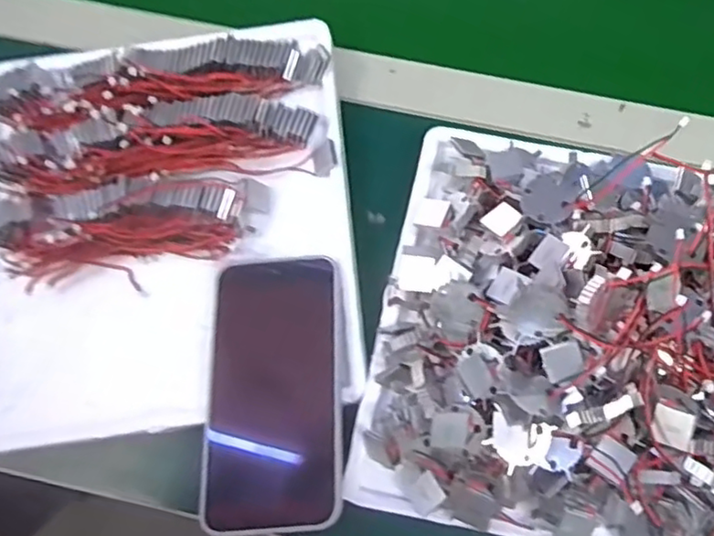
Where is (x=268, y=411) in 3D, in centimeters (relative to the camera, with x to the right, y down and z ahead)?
(-5.0, 8.6, 38.9)

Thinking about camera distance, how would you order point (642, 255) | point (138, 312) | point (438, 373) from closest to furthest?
1. point (642, 255)
2. point (438, 373)
3. point (138, 312)

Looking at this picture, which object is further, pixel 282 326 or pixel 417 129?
pixel 417 129

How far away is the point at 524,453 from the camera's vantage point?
0.33 meters

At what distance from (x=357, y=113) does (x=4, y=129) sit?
246 millimetres

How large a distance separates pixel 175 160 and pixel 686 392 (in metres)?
0.35

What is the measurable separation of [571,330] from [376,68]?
26.0cm

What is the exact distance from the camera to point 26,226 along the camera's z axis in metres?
0.45

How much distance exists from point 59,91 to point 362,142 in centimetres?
20.3

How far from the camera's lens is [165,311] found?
436mm

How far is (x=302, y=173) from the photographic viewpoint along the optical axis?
45.1 cm

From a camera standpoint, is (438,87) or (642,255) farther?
(438,87)

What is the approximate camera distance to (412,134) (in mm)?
467

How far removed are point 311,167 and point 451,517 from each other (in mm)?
249

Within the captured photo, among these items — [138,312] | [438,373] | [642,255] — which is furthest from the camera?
[138,312]

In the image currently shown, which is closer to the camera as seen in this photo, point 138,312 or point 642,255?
point 642,255

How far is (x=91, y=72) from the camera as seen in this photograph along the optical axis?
47.8 cm

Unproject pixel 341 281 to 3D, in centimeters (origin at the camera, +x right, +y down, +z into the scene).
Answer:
(-0.8, 0.9, 41.8)

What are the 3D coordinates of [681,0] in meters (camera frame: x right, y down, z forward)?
(0.316, -0.261, 0.581)

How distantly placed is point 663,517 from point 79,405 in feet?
1.19

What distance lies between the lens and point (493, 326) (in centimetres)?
34.9

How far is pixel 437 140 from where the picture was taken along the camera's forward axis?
0.43 m

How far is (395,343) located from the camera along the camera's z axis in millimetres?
374
